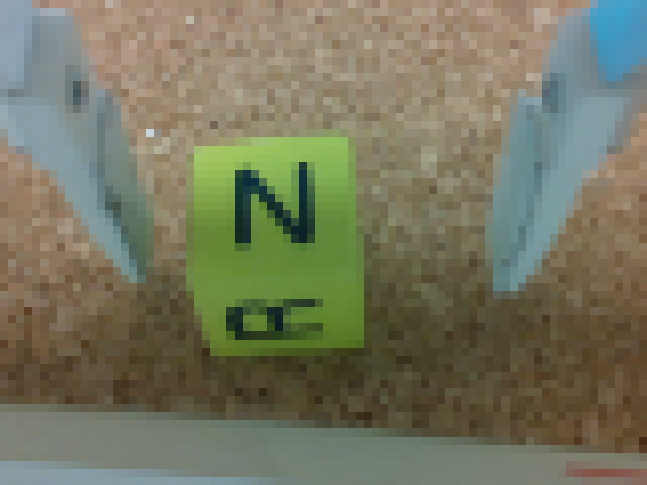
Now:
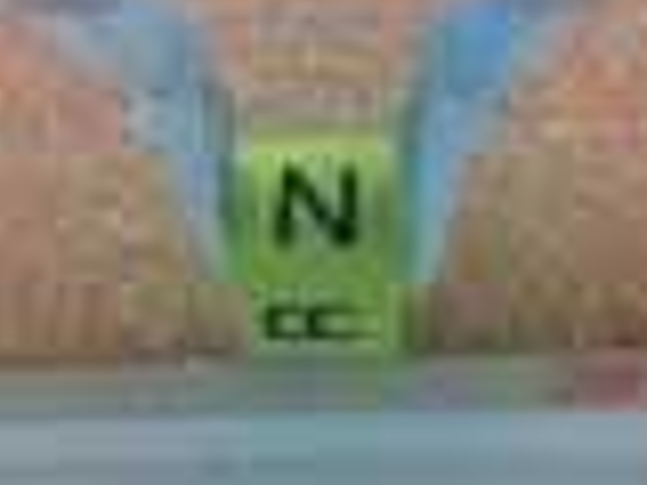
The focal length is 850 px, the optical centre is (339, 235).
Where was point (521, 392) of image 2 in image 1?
[522, 481]
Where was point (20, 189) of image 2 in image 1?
out of view
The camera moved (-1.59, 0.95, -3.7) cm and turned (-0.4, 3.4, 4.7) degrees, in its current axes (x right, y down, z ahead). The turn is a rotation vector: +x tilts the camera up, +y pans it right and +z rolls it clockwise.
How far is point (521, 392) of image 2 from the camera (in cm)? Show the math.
Same point in image 1: (522, 481)
Lens distortion: small
Corrected for the turn = (522, 481) rotated by (0.4, -3.4, -4.7) degrees = (489, 458)
Parallax in y = 458 - 392 = 66 px
Pixels from centre = 458 - 235 = 223 px
Depth = (focal length · move down - pixels from centre · move ahead) / parallax = (850 · 0.95 - 223 · (-3.7)) / 66 = (807.5 - (-825.1)) / 66 = 1632.6 / 66 = 24.7 cm
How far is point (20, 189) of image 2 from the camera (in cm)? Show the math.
Same point in image 1: out of view, so can't triangulate
Depth by eye ≈ 26.1 cm
